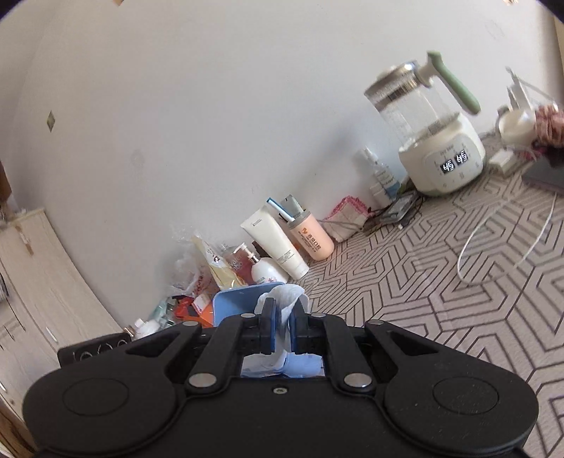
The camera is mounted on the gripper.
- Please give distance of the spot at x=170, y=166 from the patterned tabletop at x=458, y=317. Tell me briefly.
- Somewhere around 79.5 cm.
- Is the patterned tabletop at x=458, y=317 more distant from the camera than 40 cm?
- No.
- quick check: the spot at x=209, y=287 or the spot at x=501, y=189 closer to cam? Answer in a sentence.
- It looks like the spot at x=501, y=189 is nearer.
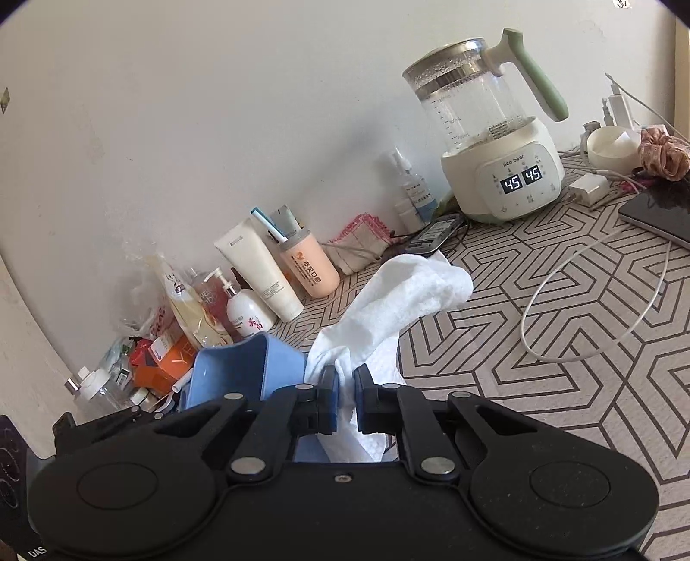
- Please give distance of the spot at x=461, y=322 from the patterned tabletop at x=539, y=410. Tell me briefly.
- Somewhere around 12.5 cm.
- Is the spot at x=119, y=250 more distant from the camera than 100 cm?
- No.
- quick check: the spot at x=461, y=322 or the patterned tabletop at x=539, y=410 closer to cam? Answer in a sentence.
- It looks like the patterned tabletop at x=539, y=410 is nearer.
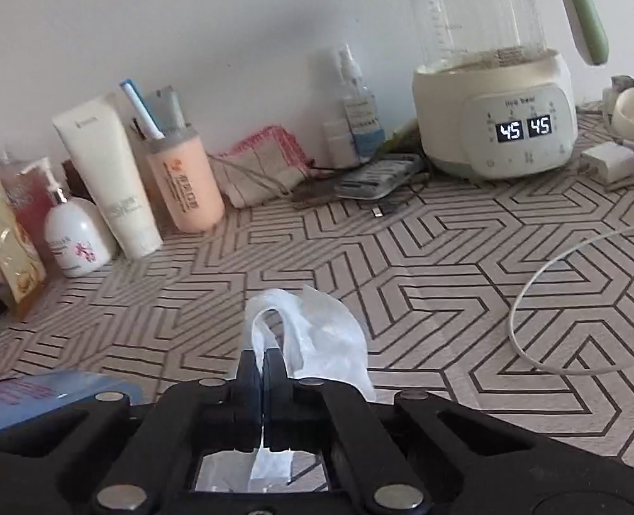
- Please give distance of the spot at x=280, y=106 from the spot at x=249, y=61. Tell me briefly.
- Somewhere around 6.9 cm.
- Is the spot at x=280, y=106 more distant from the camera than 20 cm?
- Yes.
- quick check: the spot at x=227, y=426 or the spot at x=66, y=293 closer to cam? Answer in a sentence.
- It looks like the spot at x=227, y=426 is nearer.
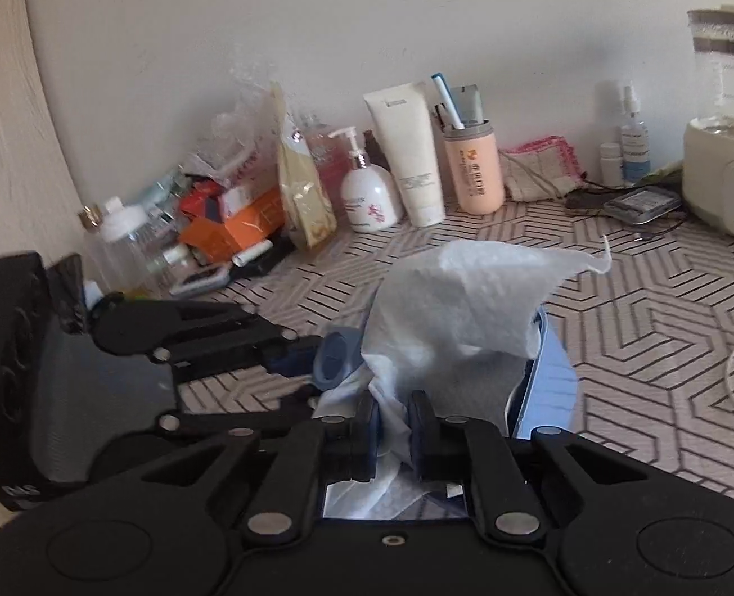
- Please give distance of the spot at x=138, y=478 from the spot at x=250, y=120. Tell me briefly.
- Somewhere around 56.9 cm.
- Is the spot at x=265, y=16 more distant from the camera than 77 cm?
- No.
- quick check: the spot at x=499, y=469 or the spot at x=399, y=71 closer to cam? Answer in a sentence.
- It looks like the spot at x=499, y=469 is nearer.
